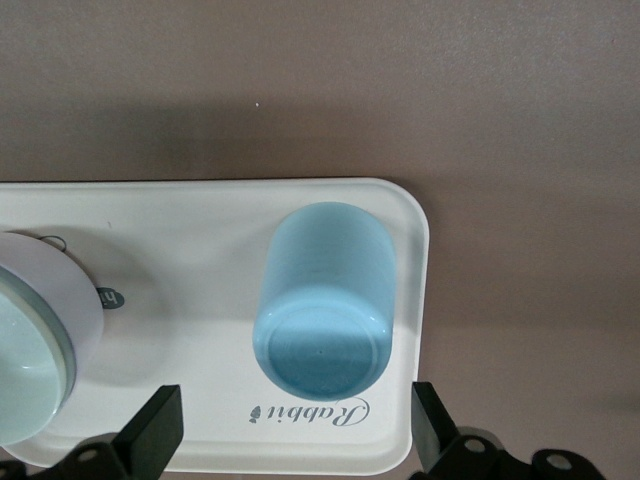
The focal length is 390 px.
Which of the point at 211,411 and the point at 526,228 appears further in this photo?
the point at 211,411

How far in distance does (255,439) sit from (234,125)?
8.79 inches

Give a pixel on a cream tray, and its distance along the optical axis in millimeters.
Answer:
(200, 220), 224 millimeters

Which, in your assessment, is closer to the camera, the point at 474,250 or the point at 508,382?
the point at 474,250

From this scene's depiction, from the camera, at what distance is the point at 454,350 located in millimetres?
251

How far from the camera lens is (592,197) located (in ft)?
0.687

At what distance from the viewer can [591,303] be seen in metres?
0.234

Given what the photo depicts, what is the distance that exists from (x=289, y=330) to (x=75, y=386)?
0.154 metres

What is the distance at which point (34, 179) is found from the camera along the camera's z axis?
220mm

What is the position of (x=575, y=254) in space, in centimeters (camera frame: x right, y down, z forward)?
(14.6, 0.6, 22.2)

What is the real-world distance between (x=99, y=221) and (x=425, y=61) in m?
0.200

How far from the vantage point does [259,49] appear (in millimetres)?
190

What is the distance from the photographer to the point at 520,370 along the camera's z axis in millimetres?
255

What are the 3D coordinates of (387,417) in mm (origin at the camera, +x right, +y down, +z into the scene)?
(45, 122, 272)

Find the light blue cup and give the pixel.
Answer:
(326, 300)

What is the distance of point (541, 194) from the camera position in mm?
210

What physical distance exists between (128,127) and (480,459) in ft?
0.708

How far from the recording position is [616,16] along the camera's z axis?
0.178 meters

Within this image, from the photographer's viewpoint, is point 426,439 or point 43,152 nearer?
point 426,439
